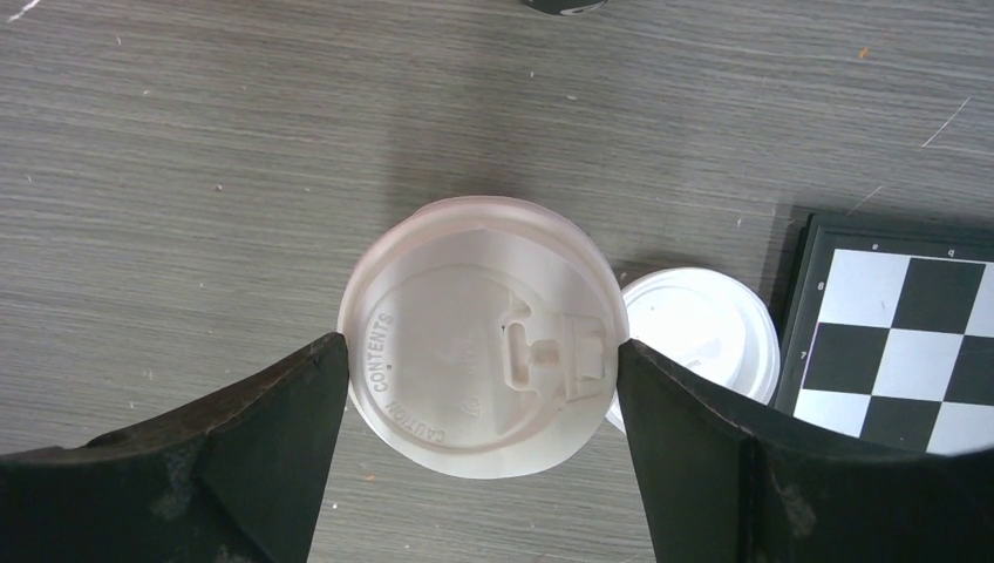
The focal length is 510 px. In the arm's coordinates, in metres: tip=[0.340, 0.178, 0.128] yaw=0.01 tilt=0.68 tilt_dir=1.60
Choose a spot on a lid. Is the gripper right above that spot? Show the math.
Lid: pixel (484, 323)
Going straight down, the gripper lands at: (480, 349)
Error right in the image ≈ 0.001 m
Error up in the image ≈ 0.009 m
Image right, in the arm's axes = (cos(yaw), sin(yaw)) = (cos(0.01), sin(0.01)) = (1.000, 0.010)
Image up, in the arm's axes = (-sin(yaw), cos(yaw)) = (-0.010, 1.000)
Move = error right · image right + error up · image up = 0.001 · (1.000, 0.010) + 0.009 · (-0.010, 1.000) = (0.001, 0.009) m
Target = tip + move = (0.340, 0.178) + (0.001, 0.009) = (0.341, 0.187) m
Distance to move = √(0.001² + 0.009²) = 0.009 m
Lined up (within 0.02 m)? 0.009 < 0.02, so yes
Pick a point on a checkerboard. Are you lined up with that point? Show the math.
Checkerboard: pixel (892, 358)
Going straight down, the gripper lands at: (480, 349)
Error right in the image ≈ 0.200 m
Error up in the image ≈ -0.036 m
Image right, in the arm's axes = (cos(yaw), sin(yaw)) = (cos(0.01), sin(0.01)) = (1.000, 0.010)
Image up, in the arm's axes = (-sin(yaw), cos(yaw)) = (-0.010, 1.000)
Move = error right · image right + error up · image up = 0.200 · (1.000, 0.010) + (-0.036) · (-0.010, 1.000) = (0.200, -0.034) m
Target = tip + move = (0.340, 0.178) + (0.200, -0.034) = (0.540, 0.144) m
Distance to move = √(0.200² + (-0.034)²) = 0.203 m
Lined up (within 0.02 m)? 0.203 ≥ 0.02, so no
